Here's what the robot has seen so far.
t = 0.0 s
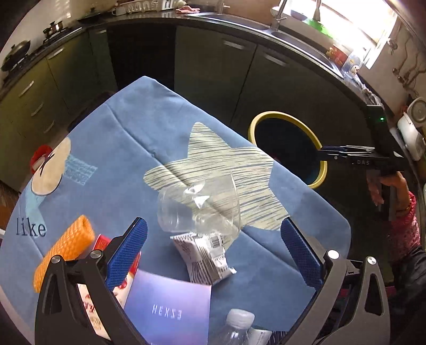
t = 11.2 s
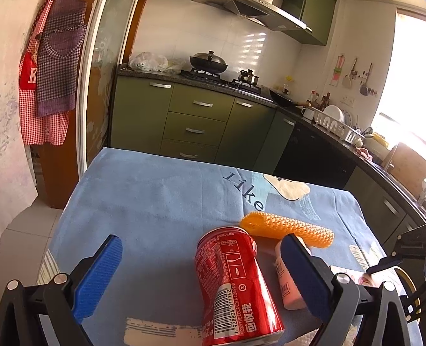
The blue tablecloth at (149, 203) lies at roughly 24.2 cm from the camera.
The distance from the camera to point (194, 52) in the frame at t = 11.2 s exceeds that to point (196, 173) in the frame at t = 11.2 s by 126.2 cm.
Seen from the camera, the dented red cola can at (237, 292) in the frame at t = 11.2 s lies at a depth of 11.5 cm.
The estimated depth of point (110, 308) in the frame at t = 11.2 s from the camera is 12.3 cm.
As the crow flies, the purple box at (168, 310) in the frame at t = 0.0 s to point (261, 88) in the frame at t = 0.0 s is 81.1 cm.
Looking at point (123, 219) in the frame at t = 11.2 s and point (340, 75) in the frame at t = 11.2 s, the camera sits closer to point (123, 219) in the frame at t = 11.2 s.
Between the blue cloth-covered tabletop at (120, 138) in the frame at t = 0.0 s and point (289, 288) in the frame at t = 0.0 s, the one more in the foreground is point (289, 288) in the frame at t = 0.0 s.
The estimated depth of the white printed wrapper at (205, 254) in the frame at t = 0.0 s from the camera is 16.4 cm.
